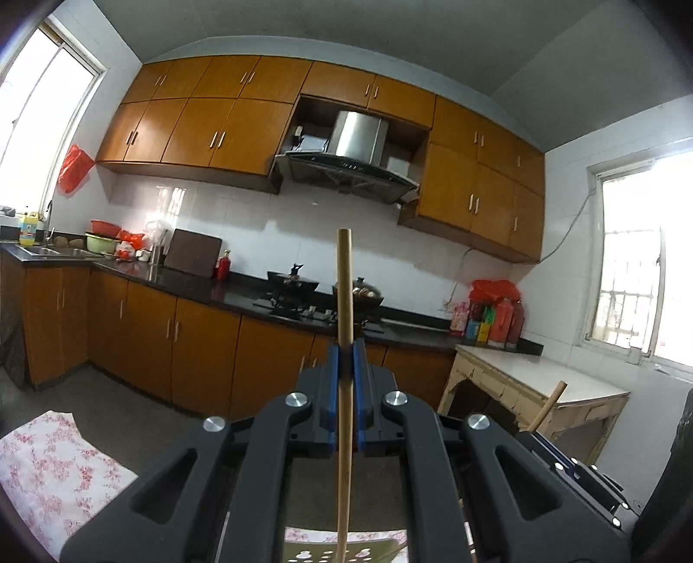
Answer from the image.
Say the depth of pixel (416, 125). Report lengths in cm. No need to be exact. 151
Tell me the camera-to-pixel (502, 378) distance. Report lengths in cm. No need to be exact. 91
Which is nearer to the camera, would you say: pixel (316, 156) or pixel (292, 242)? pixel (316, 156)
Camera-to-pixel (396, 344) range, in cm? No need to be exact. 134
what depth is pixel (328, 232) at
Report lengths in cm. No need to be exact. 184
